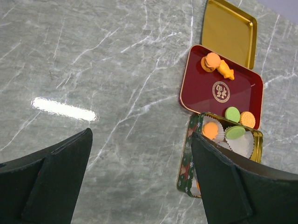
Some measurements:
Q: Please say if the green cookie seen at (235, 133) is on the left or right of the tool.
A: Right.
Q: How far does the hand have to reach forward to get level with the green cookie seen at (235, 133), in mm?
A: 154 mm.
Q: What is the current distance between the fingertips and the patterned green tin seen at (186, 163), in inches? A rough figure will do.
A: 10 in.
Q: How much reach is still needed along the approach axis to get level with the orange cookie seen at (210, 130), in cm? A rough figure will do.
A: 15 cm.
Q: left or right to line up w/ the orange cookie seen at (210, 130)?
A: Right.
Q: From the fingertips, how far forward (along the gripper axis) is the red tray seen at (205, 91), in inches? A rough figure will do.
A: 10 in.
